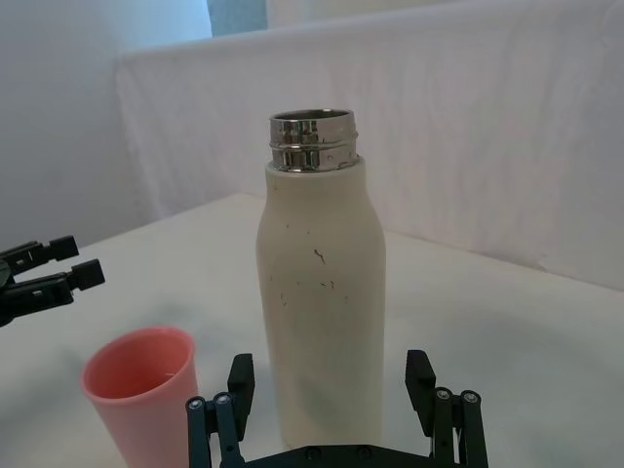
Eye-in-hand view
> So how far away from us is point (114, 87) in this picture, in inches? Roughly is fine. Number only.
36
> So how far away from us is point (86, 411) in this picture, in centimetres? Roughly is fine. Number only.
31
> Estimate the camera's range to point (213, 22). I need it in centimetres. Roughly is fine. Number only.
103
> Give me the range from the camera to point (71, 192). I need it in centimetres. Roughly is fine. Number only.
90
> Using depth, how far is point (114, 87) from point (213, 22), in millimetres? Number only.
325
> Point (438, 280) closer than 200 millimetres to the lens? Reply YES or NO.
NO
